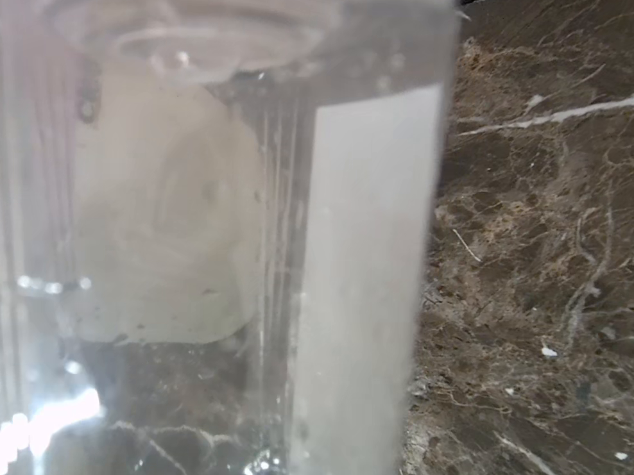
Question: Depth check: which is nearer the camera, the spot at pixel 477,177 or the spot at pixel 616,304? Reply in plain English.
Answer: The spot at pixel 616,304 is nearer.

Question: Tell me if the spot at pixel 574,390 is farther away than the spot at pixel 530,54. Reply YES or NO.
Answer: NO

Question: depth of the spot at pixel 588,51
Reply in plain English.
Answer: About 33.3 cm from the camera.

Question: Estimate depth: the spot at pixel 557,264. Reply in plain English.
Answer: 31.1 cm, roughly.

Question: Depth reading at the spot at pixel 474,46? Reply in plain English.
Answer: The spot at pixel 474,46 sits about 37.0 cm away.

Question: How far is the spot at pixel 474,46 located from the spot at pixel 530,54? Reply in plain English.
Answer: Roughly 3.9 cm.

